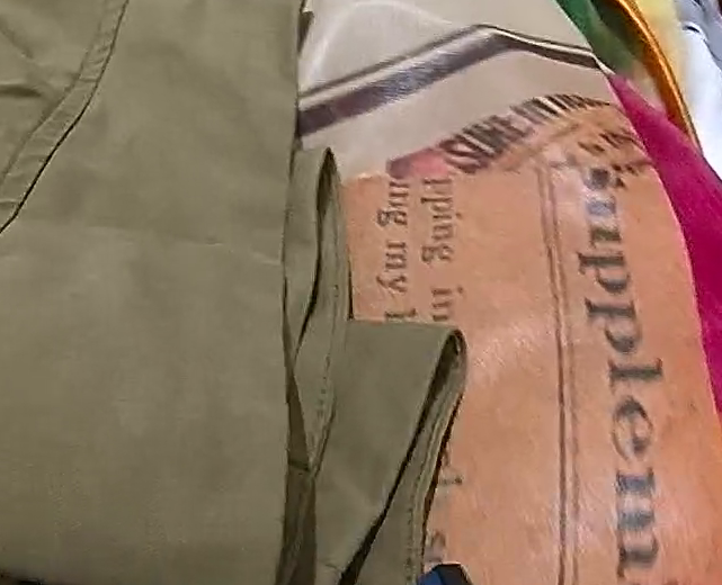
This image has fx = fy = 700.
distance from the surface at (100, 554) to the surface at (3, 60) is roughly 15.2 cm
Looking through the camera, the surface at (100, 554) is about 9.6 cm away.
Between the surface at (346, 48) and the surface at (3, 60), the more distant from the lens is the surface at (346, 48).
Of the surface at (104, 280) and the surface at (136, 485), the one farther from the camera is the surface at (104, 280).
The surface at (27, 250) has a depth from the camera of 12.6 cm.
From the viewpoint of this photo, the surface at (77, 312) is 11.8 cm away.
